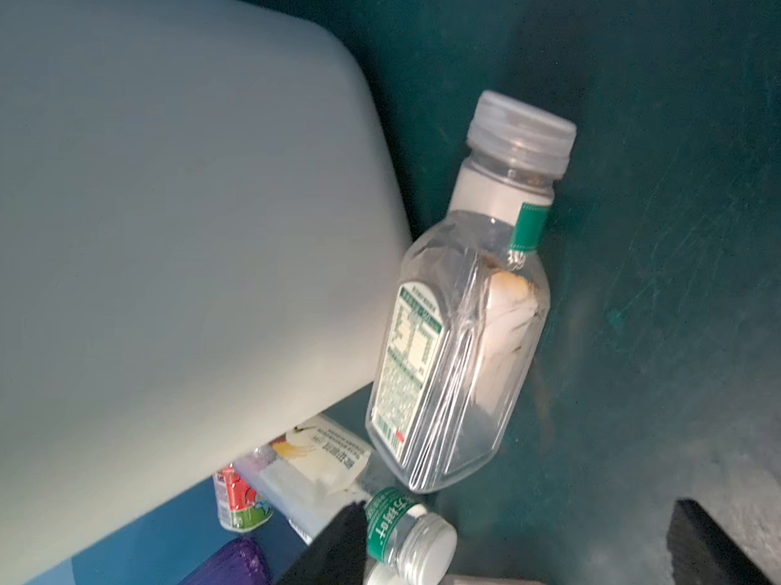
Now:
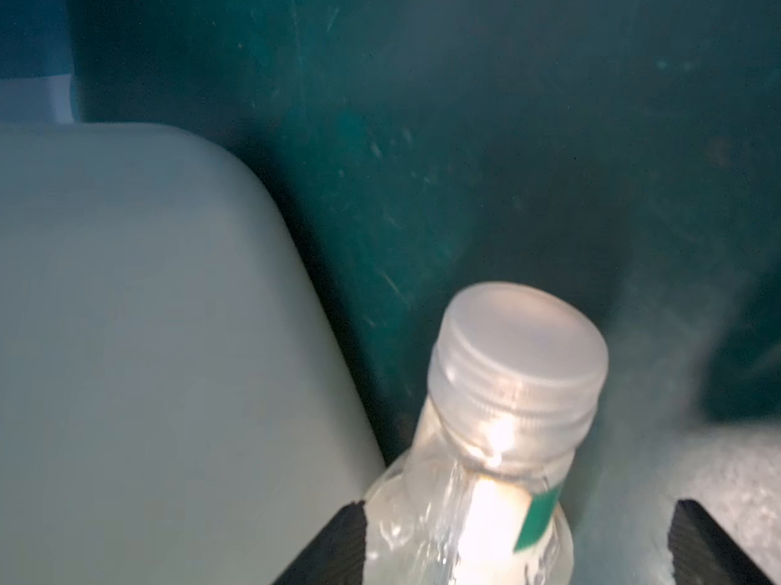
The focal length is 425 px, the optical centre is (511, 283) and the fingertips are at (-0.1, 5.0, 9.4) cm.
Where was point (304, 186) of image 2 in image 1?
[390, 69]
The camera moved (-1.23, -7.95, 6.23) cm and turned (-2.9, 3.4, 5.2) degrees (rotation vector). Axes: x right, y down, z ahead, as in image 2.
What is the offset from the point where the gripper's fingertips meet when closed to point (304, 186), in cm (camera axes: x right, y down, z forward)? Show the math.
In image 1: (390, 69)
Lens distortion: small, but non-square pixels can throw off triangulation
Depth by eye ≈ 16.1 cm
Right of the camera ≈ -7.8 cm
Down from the camera ≈ -3.4 cm
From the fingertips = (right, down, depth) − fingertips = (-7.8, -3.4, 16.1) − (-0.1, 5.0, 9.4) = (-7.7, -8.4, 6.7) cm
Would the fingertips close on that exact spot? no
